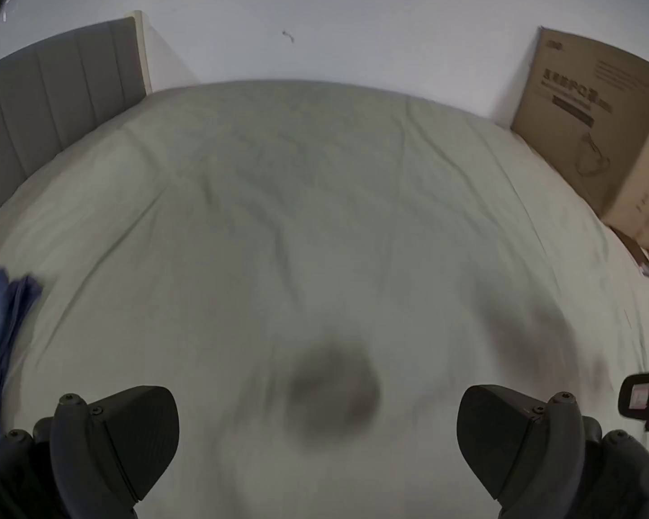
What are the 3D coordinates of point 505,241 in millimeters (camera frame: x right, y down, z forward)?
(222, -23, 263)

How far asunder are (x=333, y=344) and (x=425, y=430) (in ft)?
0.283

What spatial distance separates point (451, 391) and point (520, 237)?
0.242 m

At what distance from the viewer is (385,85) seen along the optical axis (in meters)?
0.770

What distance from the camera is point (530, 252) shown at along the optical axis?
25.6 centimetres

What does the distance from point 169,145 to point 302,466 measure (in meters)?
0.467

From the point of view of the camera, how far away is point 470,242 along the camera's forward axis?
0.829 feet

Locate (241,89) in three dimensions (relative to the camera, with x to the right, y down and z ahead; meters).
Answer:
(-0.244, -0.510, 0.630)

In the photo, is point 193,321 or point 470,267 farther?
point 470,267

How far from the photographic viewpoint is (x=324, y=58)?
71.3 centimetres

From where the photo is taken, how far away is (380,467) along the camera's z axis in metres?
0.116

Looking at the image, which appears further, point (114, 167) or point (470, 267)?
point (114, 167)

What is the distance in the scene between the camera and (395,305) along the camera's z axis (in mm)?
193

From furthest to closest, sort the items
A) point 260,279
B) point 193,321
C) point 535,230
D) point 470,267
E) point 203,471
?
1. point 535,230
2. point 470,267
3. point 260,279
4. point 193,321
5. point 203,471

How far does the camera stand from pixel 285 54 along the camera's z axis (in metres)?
0.703

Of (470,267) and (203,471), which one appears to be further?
(470,267)

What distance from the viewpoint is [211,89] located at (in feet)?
2.160

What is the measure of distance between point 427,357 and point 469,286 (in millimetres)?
88

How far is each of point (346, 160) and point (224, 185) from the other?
0.167 metres

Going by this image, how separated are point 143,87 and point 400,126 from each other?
983 millimetres

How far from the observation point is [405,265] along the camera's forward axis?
0.725 ft

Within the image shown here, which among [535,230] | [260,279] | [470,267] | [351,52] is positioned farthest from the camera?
[351,52]

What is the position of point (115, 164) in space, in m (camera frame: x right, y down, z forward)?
(-0.349, -0.162, 0.316)
